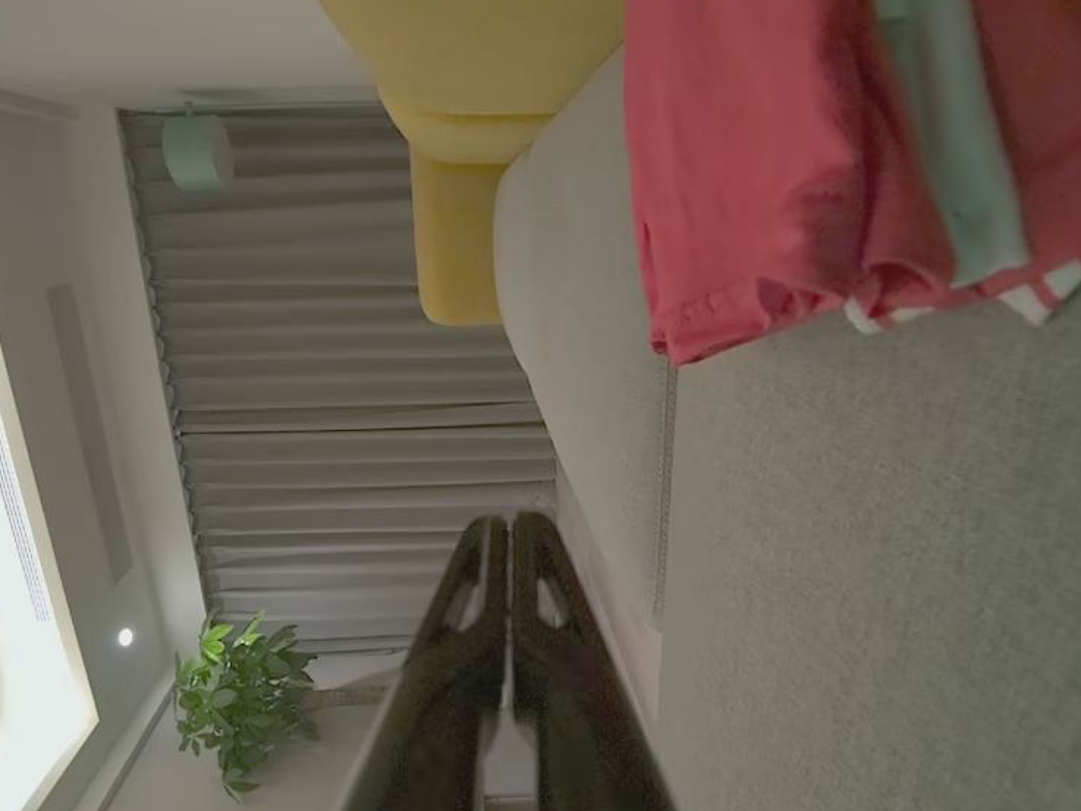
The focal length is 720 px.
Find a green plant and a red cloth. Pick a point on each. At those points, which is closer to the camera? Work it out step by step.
Green plant: at (244, 684), depth: about 336.2 cm
Red cloth: at (785, 214), depth: about 13.1 cm
Compare the depths: 13.1 < 336.2
Answer: red cloth
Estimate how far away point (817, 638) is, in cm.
22.8
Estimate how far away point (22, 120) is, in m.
3.034
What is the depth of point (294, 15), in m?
1.839
